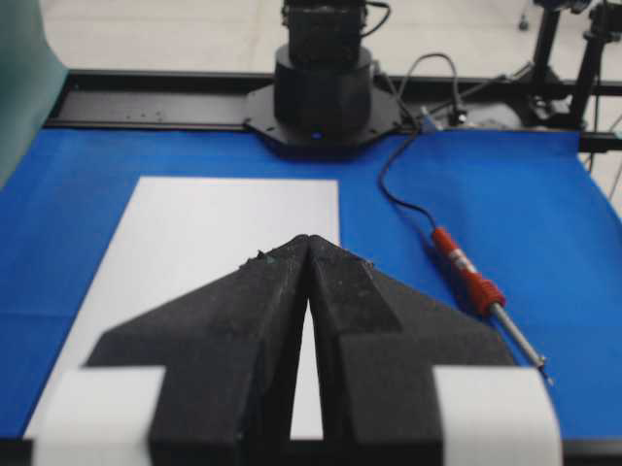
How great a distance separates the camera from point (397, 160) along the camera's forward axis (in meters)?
0.69

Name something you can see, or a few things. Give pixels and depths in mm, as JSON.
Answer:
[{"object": "soldering iron", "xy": [472, 281], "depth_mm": 476}]

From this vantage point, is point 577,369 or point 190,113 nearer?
point 577,369

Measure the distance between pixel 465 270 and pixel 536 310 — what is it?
63 mm

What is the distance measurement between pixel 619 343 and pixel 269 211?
12.43 inches

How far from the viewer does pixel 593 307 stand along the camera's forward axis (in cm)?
48.4

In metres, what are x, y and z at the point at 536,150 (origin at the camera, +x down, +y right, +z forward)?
(-0.089, 0.272, 0.708)

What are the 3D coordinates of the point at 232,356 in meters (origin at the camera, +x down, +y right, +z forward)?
(0.015, -0.008, 0.072)

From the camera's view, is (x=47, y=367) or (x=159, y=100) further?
(x=159, y=100)

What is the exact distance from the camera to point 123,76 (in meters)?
0.83

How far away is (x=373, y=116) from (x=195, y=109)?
0.23 m

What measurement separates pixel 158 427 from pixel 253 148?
65.5cm

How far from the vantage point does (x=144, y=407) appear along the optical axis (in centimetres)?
6.6

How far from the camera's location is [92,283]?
500 millimetres

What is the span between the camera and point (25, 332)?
45.4 cm

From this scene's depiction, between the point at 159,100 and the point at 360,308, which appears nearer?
the point at 360,308

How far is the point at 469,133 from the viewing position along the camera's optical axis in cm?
71.6

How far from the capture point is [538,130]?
0.71 m
